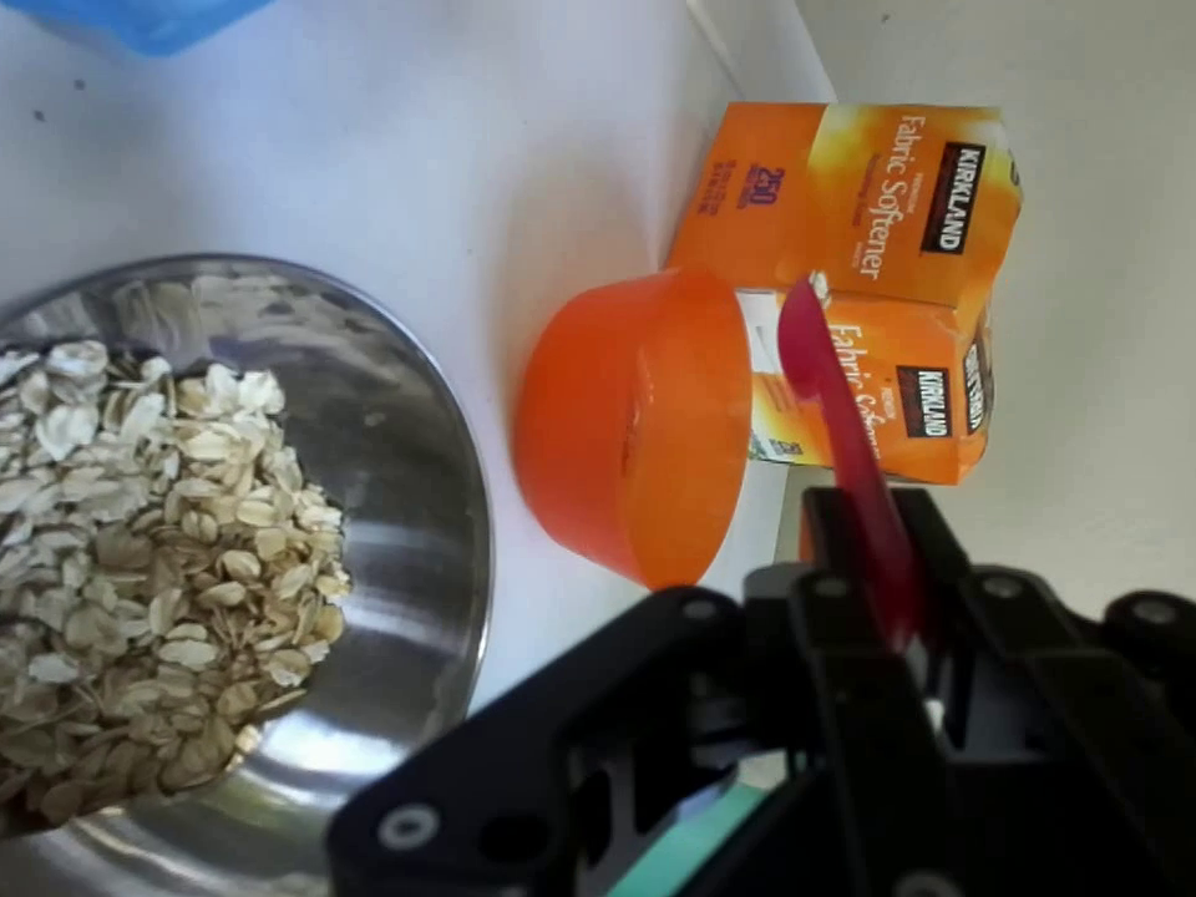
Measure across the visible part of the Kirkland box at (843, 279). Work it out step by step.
Actual size ≈ 13.3 cm
Edges: (672, 256), (989, 299)
Size in pixels = sqrt((989 - 672)^2 + (299 - 256)^2) = 320 px
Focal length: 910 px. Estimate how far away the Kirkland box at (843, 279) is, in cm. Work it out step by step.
Distance = focal length * actual size / size in pixels = 910 * 13.3 / 320 = 37.8 cm
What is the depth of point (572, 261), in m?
0.33
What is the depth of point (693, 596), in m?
0.12
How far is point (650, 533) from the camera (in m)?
0.36
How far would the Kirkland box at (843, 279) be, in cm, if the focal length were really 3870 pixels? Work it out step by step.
Distance = focal length * actual size / size in pixels = 3870 * 13.3 / 320 = 160.8 cm
